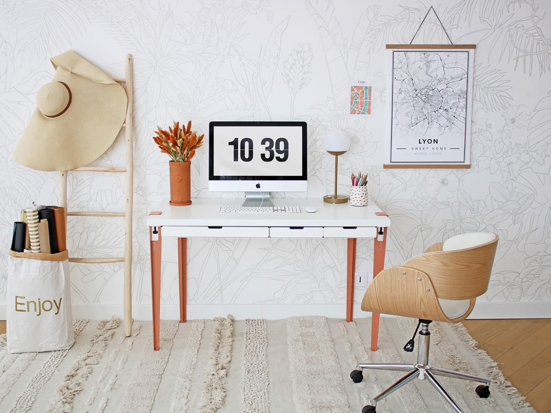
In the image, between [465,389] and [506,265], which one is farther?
[506,265]

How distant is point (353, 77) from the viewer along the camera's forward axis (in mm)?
3124

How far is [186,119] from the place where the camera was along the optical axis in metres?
3.14

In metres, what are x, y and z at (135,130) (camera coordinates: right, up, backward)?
(-0.82, 0.45, -3.13)

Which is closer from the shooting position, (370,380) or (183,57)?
(370,380)

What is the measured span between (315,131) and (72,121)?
138cm

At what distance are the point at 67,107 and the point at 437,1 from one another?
2.17 m

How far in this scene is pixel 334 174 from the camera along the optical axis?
321 cm

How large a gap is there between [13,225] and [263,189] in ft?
4.85

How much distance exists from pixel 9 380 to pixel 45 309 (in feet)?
1.27

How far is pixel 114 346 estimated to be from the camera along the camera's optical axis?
9.57 feet

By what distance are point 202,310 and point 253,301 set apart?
0.32 m

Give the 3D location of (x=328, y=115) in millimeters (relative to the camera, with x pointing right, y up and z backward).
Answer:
(311, 534, -3155)

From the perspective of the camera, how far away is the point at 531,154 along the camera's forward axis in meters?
3.24

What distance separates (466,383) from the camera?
101 inches

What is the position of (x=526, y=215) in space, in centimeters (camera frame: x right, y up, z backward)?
(154, -6, -331)

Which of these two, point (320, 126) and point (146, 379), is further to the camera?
point (320, 126)

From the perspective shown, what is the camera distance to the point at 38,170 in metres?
3.15

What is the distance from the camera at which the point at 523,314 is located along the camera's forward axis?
11.2ft

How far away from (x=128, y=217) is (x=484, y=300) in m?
2.24

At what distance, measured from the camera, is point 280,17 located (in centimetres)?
305
